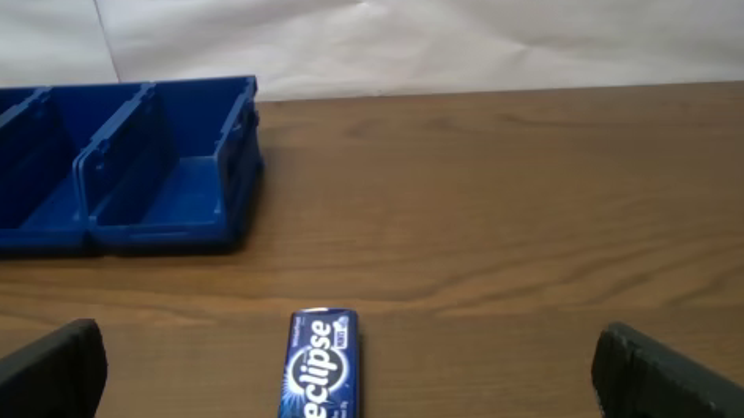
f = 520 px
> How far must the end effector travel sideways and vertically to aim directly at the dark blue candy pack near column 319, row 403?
Left 0.7 inches and down 5.5 inches
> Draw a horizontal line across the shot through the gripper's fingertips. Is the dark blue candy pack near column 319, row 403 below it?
Yes
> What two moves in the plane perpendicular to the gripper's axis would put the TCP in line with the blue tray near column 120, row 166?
Left 7.1 inches and down 4.4 inches
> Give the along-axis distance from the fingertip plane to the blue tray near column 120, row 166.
10.4 inches
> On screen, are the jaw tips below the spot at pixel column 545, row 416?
No
